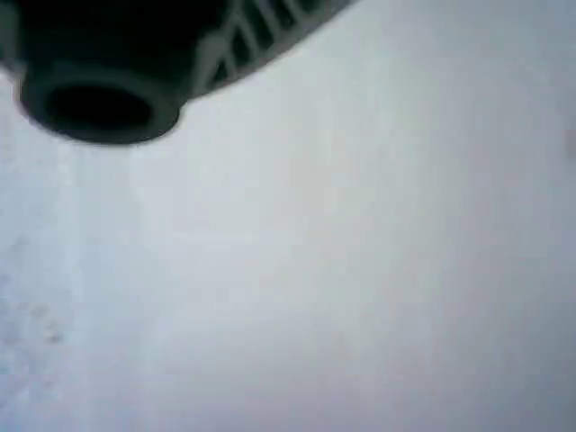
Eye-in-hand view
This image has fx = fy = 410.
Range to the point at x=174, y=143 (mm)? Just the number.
232
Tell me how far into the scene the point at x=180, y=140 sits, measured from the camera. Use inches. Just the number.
9.1
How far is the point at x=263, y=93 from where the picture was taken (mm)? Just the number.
222
